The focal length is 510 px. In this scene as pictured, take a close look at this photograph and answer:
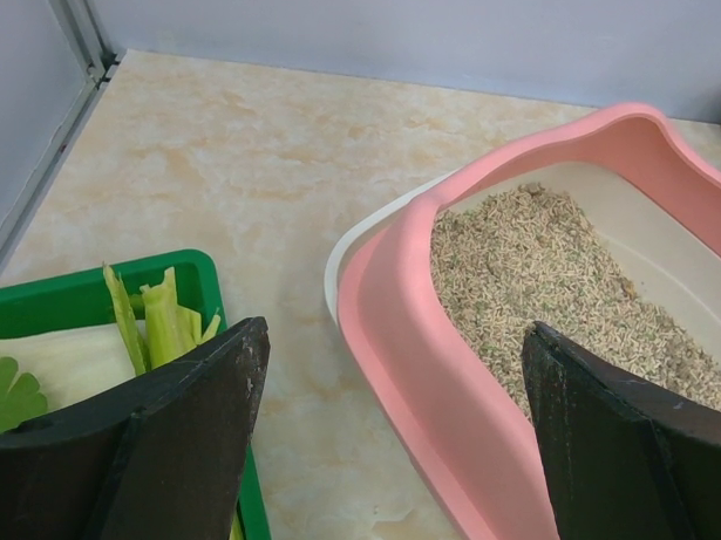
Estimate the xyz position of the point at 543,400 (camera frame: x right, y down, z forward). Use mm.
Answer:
(46, 33, 125)

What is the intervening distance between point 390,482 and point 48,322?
0.829 ft

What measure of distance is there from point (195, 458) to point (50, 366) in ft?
0.773

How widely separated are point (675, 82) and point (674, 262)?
0.291 metres

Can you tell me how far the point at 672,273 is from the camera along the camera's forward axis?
39.6 centimetres

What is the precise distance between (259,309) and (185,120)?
0.232 m

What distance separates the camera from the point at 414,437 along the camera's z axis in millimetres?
269

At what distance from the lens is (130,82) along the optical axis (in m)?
0.539

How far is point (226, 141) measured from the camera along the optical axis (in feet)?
1.644

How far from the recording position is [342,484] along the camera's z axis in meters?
0.337

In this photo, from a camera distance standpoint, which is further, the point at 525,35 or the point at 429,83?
the point at 429,83

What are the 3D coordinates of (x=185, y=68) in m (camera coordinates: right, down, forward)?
(-0.189, -0.219, 0.558)

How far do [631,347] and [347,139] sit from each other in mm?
324

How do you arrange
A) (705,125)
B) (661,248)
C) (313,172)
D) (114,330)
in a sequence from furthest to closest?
1. (705,125)
2. (313,172)
3. (661,248)
4. (114,330)

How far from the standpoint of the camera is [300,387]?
1.219ft

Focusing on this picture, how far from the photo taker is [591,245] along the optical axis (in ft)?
1.412

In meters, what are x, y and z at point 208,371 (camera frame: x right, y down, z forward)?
(-0.031, 0.021, 0.105)

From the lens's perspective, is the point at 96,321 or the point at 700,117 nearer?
the point at 96,321

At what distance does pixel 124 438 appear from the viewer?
0.074m

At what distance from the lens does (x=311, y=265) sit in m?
0.429

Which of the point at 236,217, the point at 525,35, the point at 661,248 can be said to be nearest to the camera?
the point at 661,248

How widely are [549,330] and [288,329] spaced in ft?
0.944

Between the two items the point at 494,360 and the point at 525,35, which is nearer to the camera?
the point at 494,360
